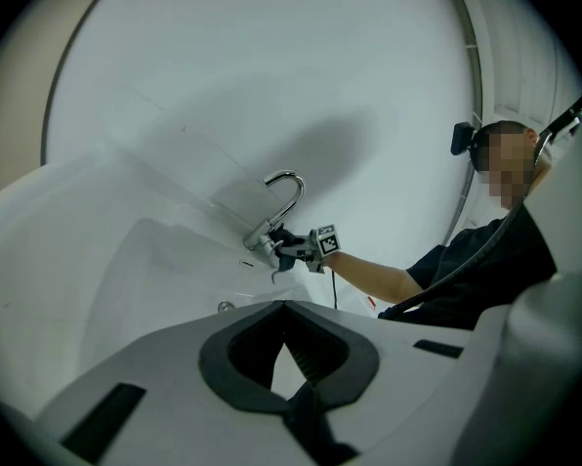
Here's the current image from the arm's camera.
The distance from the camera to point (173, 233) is 26.8 cm.
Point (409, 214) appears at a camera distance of 88.5 cm.
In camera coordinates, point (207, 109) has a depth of 23.9 cm.
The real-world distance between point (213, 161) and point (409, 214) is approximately 117.9 cm.
